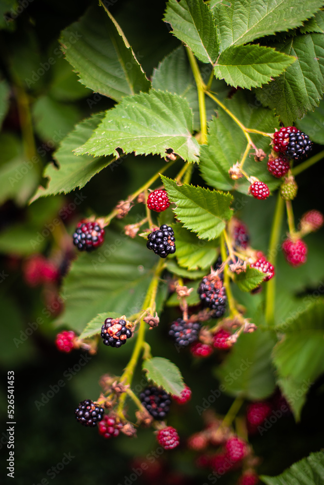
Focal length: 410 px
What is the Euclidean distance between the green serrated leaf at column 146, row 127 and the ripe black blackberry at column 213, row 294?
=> 3.7 inches
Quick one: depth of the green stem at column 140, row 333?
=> 9.1 inches
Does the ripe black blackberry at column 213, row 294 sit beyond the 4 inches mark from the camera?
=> Yes
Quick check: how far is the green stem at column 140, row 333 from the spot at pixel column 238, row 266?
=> 2.6 inches
